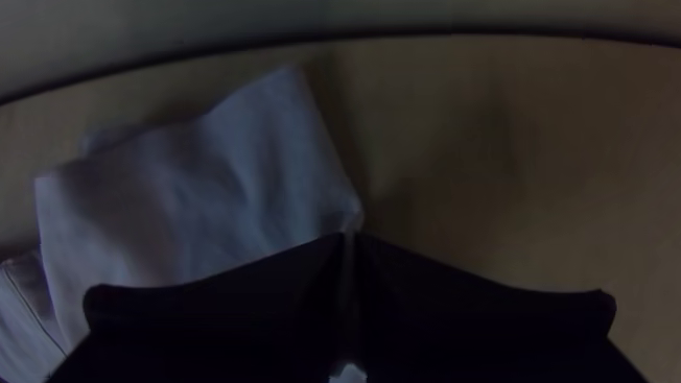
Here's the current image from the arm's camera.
Going straight from the point at (522, 39) to the t-shirt at pixel (184, 193) covers 6.0 in.
In this image, the depth of the point at (76, 71) is roughly 6.2 in.
The range from the camera to the wooden table at pixel (602, 213) is 4.5 in.
The point at (75, 100) is farther from the camera than the point at (522, 39) by 0.8 in.
The vector from the point at (614, 252) to the wooden table at pixel (602, 213) has a length of 0.7 in.
The t-shirt at pixel (184, 193) has a depth from the camera of 4.9 in.
